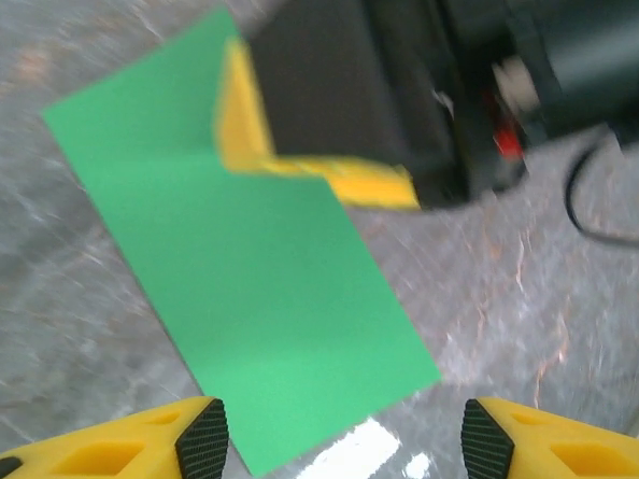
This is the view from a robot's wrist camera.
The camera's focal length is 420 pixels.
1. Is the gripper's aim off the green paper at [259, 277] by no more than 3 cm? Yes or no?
no
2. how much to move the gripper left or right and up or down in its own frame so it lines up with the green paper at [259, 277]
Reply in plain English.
In the gripper frame, pointing the fingers straight at the green paper at [259, 277] calls for a shift of 1.7 in left and 1.1 in down.
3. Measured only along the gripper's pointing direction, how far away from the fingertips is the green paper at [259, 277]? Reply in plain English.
The along-axis distance from the fingertips to the green paper at [259, 277] works out to 4.6 in.
